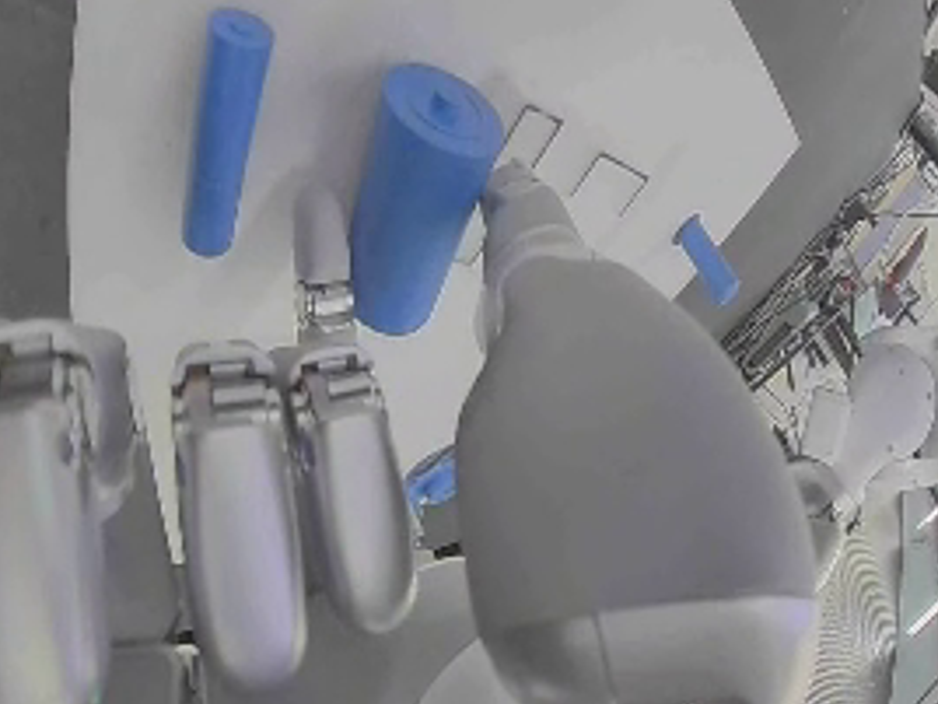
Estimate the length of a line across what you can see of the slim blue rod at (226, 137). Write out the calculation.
Real size ≈ 5.3 cm
Edge pixels: (212, 258), (242, 11)
Apparent size = sqrt((242 - 212)^2 + (258 - 11)^2) = 249 px
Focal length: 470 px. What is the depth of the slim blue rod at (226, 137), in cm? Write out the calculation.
Depth = focal length * real size / apparent size = 470 * 5.3 / 249 = 10.0 cm
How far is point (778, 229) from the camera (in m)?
0.411
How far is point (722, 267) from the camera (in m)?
0.238
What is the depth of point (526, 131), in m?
0.147
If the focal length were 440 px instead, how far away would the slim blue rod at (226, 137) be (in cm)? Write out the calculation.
Depth = focal length * real size / apparent size = 440 * 5.3 / 249 = 9.4 cm
